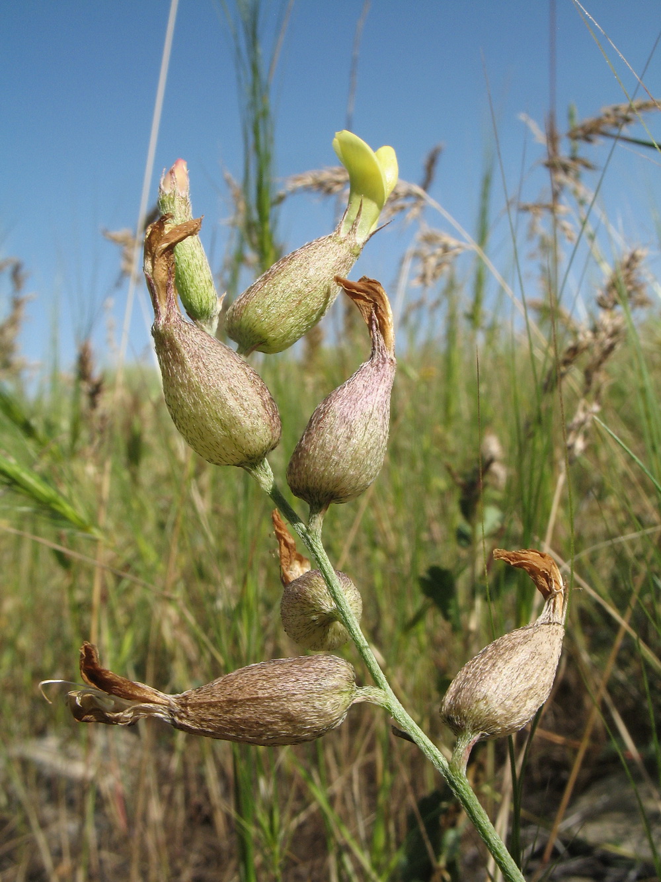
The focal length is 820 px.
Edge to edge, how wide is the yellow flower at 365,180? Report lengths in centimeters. 0.5 cm.
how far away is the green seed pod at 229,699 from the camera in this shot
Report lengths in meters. 0.073 m.
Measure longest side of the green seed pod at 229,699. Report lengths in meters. 0.027 m.
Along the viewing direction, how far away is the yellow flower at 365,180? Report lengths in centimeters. 8.9 cm.
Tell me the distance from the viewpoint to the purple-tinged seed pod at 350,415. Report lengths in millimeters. 76 mm.
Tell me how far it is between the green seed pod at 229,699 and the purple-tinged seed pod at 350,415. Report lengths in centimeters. 2.8 cm.
